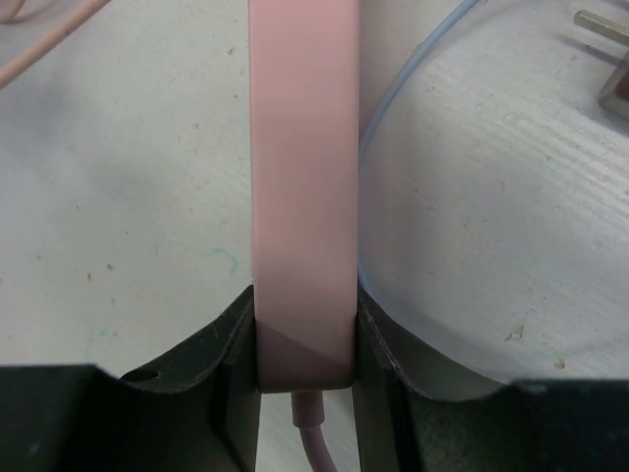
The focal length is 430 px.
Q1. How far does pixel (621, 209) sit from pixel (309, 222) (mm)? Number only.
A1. 87

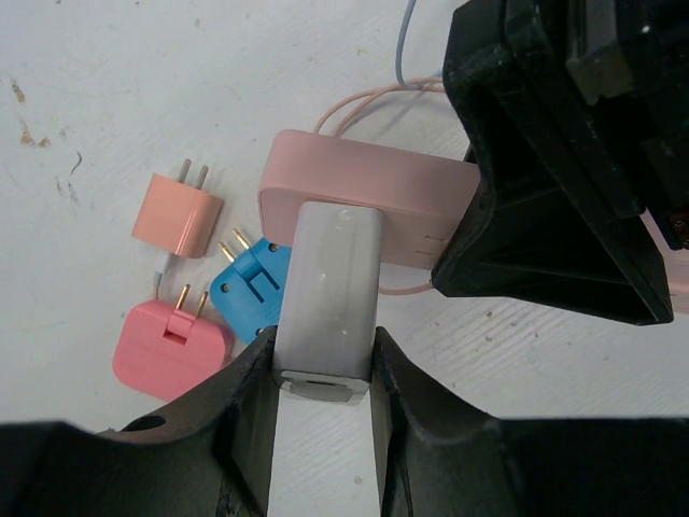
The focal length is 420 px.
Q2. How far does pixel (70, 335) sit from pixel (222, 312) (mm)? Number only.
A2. 116

